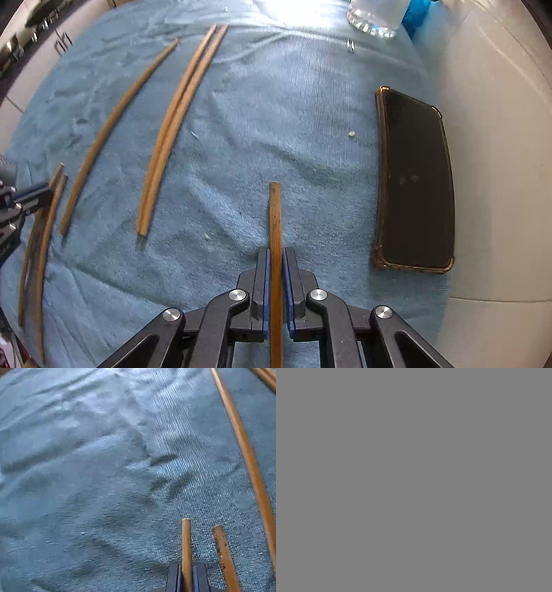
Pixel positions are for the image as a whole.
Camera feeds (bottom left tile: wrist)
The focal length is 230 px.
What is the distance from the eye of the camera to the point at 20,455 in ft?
0.738

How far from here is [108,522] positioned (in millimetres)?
156

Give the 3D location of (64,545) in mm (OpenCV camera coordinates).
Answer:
(-56, 45, 157)

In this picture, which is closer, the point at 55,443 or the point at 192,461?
the point at 192,461

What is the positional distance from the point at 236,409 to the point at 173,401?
5.8 cm

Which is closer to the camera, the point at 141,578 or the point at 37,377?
the point at 141,578

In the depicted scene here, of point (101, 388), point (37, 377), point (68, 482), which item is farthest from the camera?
point (37, 377)

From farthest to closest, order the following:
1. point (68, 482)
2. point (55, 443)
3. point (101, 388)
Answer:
1. point (101, 388)
2. point (55, 443)
3. point (68, 482)

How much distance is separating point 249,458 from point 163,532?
82 millimetres

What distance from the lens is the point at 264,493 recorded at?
13.4 cm

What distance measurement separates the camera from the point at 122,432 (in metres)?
0.196

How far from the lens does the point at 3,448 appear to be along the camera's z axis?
0.245 metres

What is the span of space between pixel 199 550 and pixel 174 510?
32 millimetres

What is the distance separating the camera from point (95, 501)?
0.551 ft

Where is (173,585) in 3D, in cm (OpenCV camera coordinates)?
(1.5, 4.8, 9.5)

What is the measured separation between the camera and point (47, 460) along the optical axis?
206 millimetres

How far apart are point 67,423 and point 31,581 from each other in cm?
15.3

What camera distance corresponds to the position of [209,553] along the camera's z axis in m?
0.127

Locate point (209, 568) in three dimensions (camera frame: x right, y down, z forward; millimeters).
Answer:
(41, 52, 123)

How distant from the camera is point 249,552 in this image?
4.74 inches

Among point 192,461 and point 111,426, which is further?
point 111,426

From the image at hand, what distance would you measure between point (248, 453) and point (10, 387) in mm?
397

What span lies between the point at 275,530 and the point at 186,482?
68 millimetres
